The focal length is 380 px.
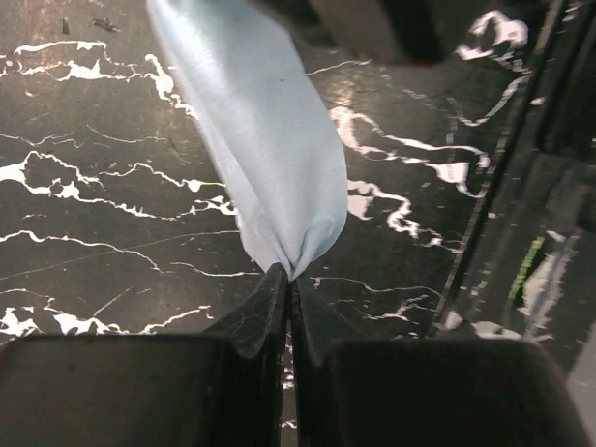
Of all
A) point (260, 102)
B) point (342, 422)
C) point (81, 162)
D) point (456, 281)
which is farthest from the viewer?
point (456, 281)

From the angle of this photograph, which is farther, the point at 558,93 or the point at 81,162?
the point at 558,93

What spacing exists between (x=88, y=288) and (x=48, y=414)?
23.0cm

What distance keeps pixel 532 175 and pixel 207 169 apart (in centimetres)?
20.4

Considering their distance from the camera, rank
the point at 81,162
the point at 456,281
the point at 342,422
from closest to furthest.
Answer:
the point at 342,422, the point at 81,162, the point at 456,281

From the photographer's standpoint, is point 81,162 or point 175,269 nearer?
point 81,162

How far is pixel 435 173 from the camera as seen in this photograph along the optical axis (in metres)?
0.233

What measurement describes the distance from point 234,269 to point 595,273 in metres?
0.255

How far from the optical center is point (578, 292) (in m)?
0.276

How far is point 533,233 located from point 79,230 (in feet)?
0.956

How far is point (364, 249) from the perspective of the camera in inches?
9.62

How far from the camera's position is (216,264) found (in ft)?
0.772

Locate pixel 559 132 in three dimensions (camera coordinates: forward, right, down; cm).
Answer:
(22.8, 15.7, -5.5)

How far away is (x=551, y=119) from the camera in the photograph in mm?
230

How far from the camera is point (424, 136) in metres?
0.225

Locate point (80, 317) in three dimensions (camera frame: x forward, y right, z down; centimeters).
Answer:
(23.6, -13.8, 6.0)

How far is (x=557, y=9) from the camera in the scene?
0.210 metres

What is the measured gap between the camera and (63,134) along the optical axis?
19.9cm

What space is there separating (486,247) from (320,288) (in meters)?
0.116

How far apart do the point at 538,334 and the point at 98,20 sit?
0.349 meters

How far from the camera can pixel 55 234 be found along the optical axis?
8.52 inches

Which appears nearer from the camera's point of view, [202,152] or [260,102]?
[260,102]

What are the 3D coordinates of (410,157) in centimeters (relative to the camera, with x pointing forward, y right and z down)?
(22.8, 6.7, -4.0)
